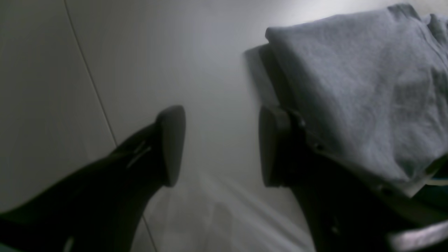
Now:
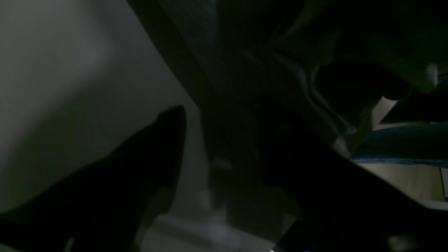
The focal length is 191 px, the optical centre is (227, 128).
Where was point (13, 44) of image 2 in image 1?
[213, 113]
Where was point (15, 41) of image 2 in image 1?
[214, 112]
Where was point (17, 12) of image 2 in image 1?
[216, 99]
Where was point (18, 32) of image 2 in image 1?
[215, 107]
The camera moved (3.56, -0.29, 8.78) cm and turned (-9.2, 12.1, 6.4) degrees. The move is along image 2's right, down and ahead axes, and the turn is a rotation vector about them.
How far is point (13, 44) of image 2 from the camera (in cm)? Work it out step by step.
In image 1: (213, 113)
Lens distortion: too large to triangulate
Depth by eye ≈ 7.5 cm
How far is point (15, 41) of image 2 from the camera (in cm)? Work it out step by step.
In image 1: (214, 112)
Lens distortion: too large to triangulate
Depth by eye ≈ 7.5 cm
